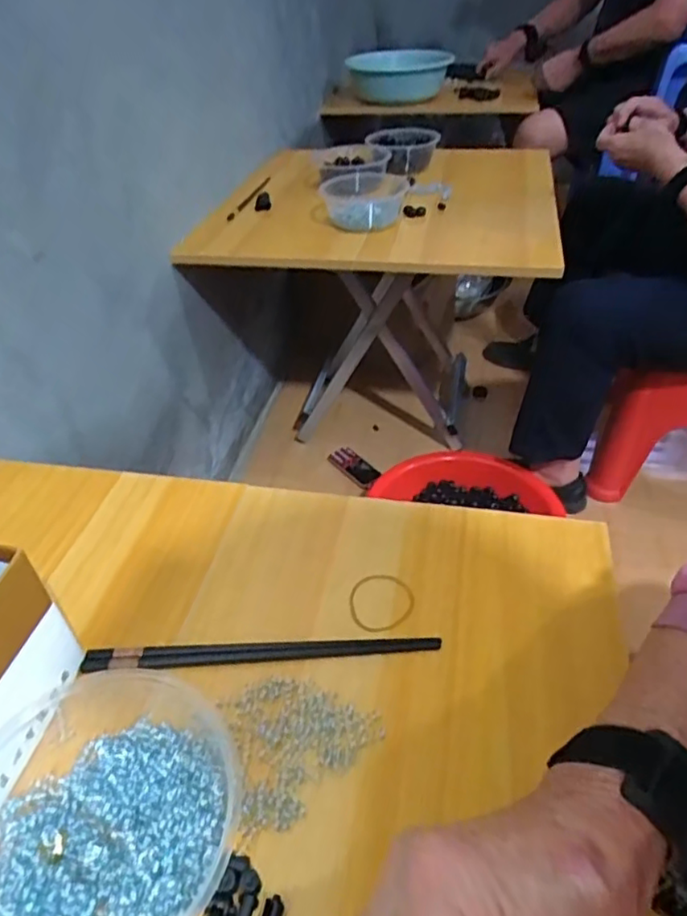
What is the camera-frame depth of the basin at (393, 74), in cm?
165.5
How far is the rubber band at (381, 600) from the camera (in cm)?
43.5
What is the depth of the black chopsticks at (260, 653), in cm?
40.2
